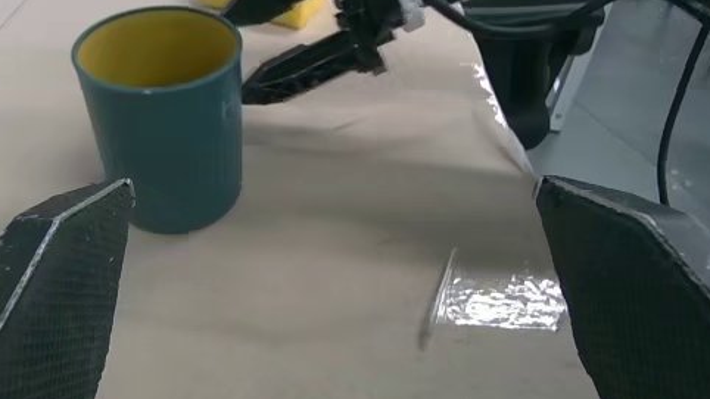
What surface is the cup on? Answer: It is on a flat surface with a plain beige covering.
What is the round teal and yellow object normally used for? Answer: Holding drinks
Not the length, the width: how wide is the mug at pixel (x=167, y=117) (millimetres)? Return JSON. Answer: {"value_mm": 73}
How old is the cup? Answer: The photo can't show how old the cup is.
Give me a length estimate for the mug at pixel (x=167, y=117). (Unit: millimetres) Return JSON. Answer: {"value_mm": 115}
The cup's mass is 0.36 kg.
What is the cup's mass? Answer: 0.36 kg
